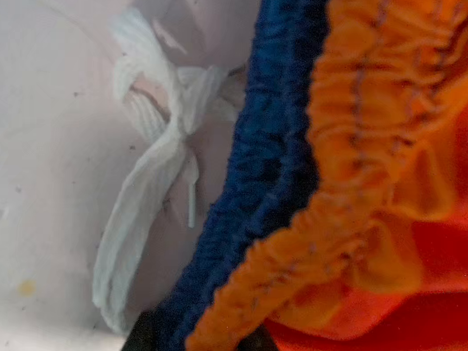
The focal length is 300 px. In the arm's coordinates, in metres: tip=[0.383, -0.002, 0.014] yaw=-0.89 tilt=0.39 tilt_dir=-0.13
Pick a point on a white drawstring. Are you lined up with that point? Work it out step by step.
White drawstring: pixel (149, 134)
Going straight down, the gripper lands at: (194, 315)
Error right in the image ~ -0.012 m
Error up in the image ~ 0.055 m
Image right, in the arm's axes = (cos(yaw), sin(yaw)) = (cos(-0.89), sin(-0.89)) = (0.629, -0.777)
Image up, in the arm's axes = (-sin(yaw), cos(yaw)) = (0.777, 0.629)
Move = error right * image right + error up * image up = -0.012 * (0.629, -0.777) + 0.055 * (0.777, 0.629) = (0.035, 0.044) m
Goal = tip + move = (0.383, -0.002) + (0.035, 0.044) = (0.418, 0.042) m
Distance to move = sqrt(0.035**2 + 0.044**2) = 0.056 m
Lined up (within 0.02 m)? 0.056 >= 0.02, so no
